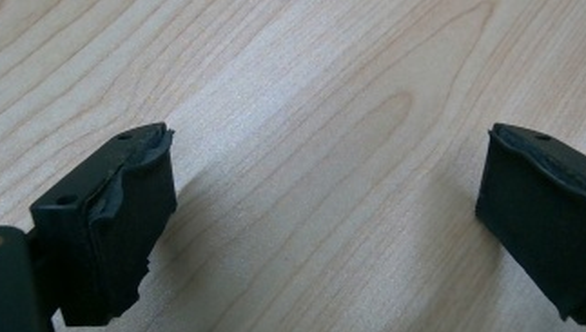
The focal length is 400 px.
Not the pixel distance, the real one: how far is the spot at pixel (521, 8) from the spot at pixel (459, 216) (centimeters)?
Roughly 7.7 cm in a straight line.

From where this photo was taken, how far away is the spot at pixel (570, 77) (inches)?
Looks like 4.5 in.

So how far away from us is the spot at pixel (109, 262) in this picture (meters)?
I'd estimate 0.066 m.

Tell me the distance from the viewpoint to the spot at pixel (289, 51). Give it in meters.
It's 0.120 m away.

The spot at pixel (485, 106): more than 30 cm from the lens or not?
no

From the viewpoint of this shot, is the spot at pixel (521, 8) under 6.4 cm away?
no

